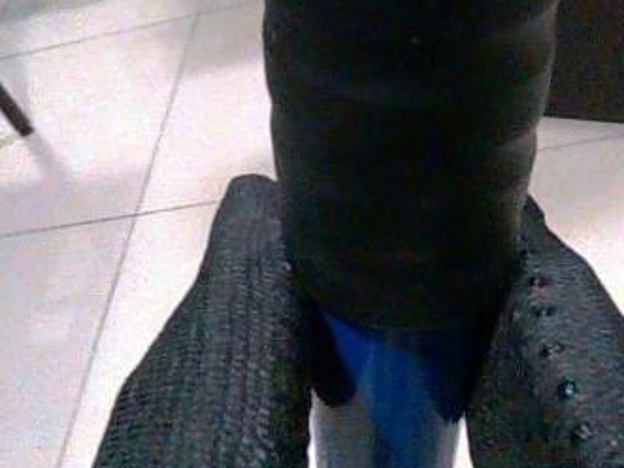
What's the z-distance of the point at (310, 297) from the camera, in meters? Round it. 0.07m from the camera.
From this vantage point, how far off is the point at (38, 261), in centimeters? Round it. That's 113cm.
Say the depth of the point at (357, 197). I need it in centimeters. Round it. Its depth is about 6cm.
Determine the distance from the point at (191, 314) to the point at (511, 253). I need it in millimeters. About 31mm apart.
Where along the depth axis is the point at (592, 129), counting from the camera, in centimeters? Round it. About 98cm.
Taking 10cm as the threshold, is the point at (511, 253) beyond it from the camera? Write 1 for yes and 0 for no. 0
